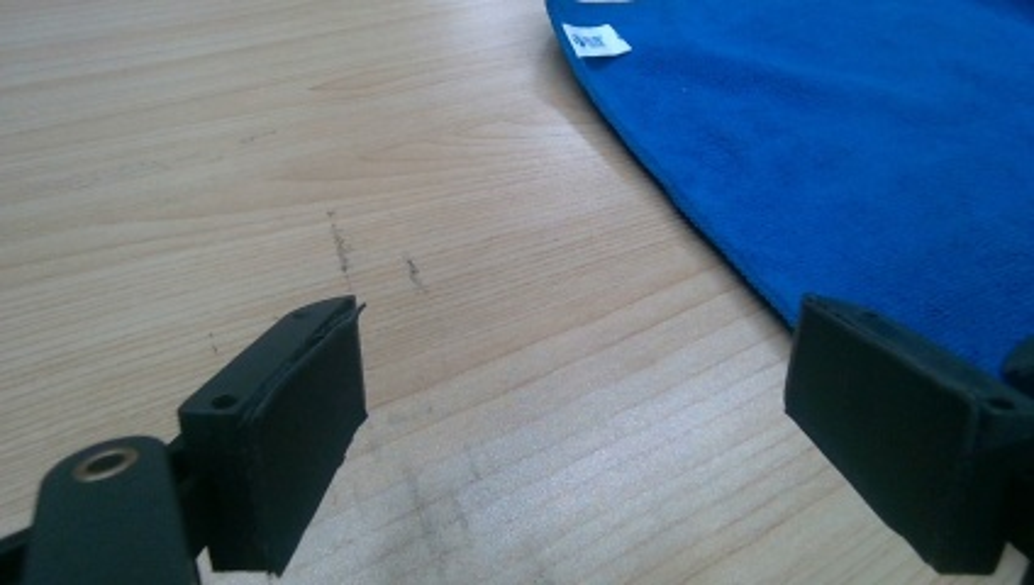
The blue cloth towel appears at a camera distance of 22.3 cm.
